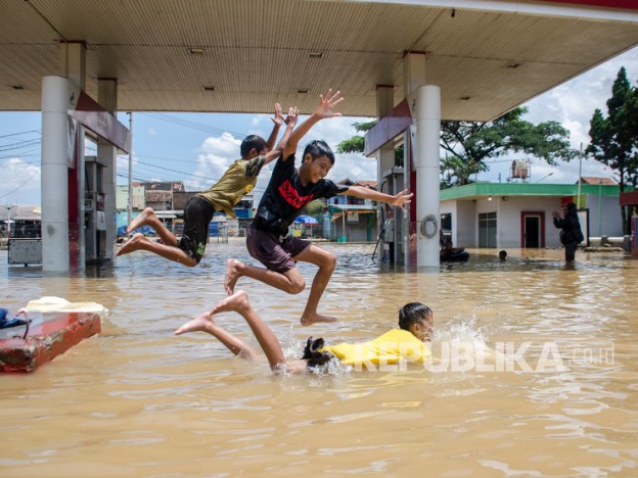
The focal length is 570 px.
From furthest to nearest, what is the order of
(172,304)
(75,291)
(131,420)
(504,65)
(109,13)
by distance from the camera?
(504,65), (109,13), (75,291), (172,304), (131,420)

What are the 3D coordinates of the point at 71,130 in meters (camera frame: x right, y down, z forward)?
(-6.51, -2.86, 15.07)

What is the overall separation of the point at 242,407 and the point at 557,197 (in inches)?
1442

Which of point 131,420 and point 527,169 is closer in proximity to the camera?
point 131,420

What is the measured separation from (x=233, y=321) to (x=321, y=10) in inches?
381

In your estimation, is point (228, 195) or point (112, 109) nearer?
point (228, 195)

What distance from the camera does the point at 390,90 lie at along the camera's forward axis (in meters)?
20.9

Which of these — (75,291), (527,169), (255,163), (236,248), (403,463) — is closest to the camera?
(403,463)

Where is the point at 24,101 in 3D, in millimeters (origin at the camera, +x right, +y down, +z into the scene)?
(-12158, -5669, 23676)

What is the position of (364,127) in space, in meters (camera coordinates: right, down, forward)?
(3.55, -8.72, 44.61)

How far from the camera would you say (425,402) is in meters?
3.31

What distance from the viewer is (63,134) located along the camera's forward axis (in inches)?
579

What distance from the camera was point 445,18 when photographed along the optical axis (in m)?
14.4

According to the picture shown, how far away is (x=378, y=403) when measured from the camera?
3.30 m

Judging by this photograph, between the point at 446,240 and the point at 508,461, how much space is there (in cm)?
1974

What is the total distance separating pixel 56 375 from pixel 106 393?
2.32ft

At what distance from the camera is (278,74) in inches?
762

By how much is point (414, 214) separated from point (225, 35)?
7.24 metres

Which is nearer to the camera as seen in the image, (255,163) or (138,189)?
(255,163)

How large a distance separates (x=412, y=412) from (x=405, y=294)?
6.11 m

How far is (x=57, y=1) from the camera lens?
1330 centimetres

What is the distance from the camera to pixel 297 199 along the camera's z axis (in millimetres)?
5306

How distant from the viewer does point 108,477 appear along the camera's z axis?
7.50ft
